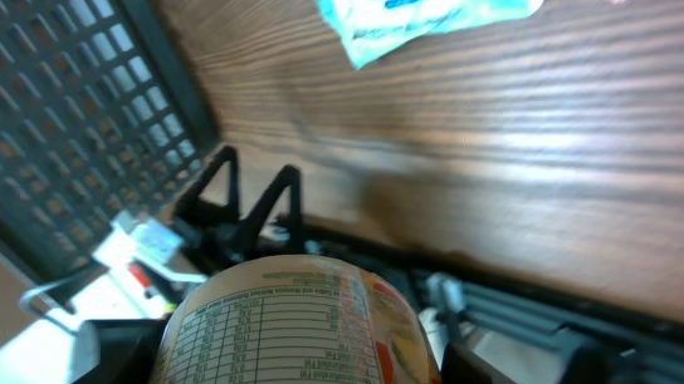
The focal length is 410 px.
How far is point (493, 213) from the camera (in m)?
0.295
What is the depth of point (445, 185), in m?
0.311
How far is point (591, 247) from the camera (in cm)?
25.4
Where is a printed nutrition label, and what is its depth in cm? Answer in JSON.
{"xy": [269, 370], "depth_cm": 6.6}
